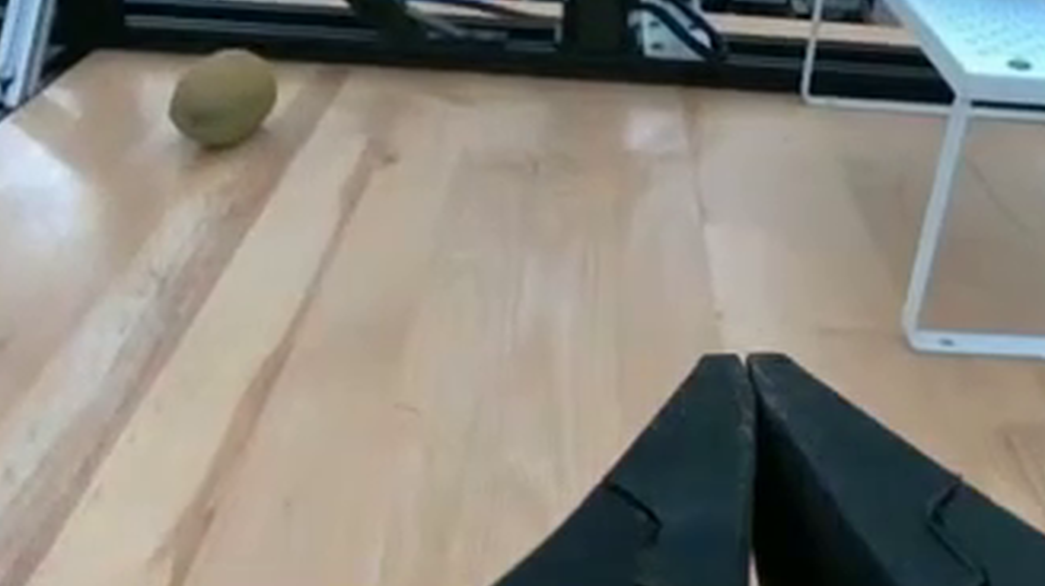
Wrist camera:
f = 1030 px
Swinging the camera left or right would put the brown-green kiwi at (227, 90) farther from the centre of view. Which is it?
right
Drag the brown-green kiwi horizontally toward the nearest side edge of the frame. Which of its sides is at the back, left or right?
right
